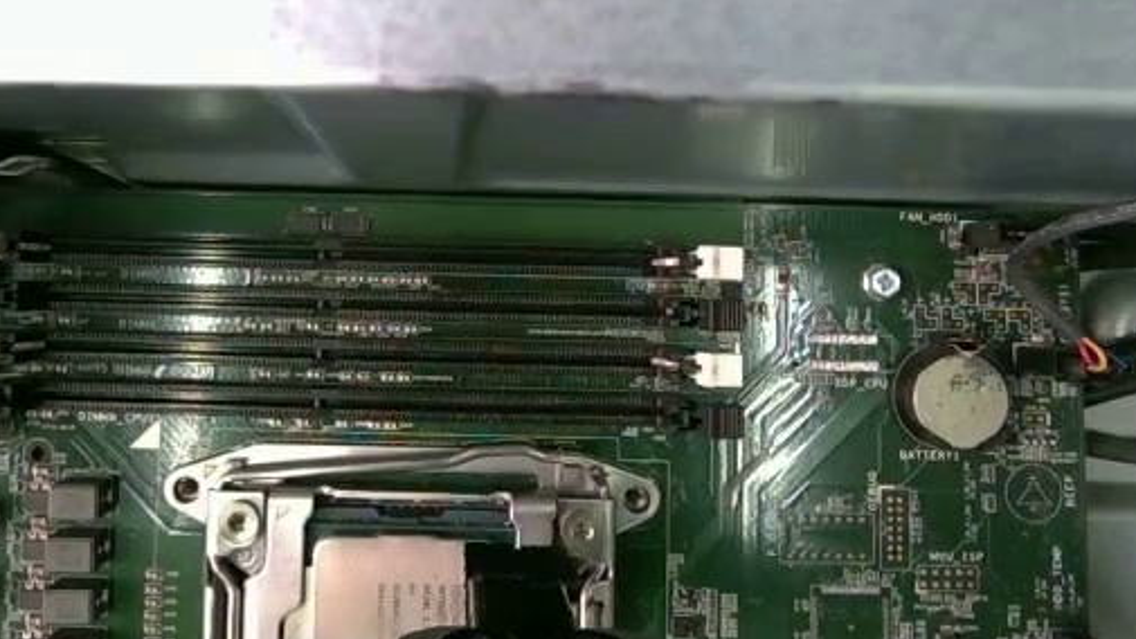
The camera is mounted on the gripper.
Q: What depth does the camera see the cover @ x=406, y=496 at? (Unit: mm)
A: 179 millimeters or so.
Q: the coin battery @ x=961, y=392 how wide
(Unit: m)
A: Probably around 0.024 meters.
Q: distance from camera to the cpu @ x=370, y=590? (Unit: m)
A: It's about 0.178 meters away.
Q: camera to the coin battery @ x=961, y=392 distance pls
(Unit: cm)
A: Estimated at 18.2 centimeters.
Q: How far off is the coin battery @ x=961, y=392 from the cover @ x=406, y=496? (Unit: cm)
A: approx 11.6 centimeters
